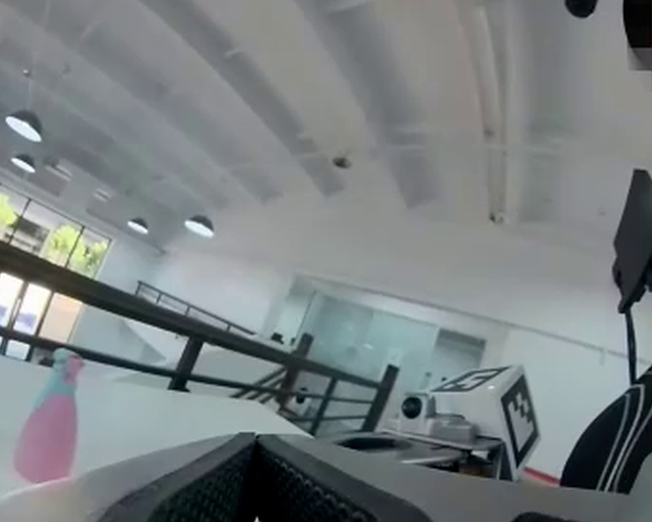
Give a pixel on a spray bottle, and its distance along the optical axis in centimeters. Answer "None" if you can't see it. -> (46, 425), 22cm
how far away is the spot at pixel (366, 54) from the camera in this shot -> around 266cm
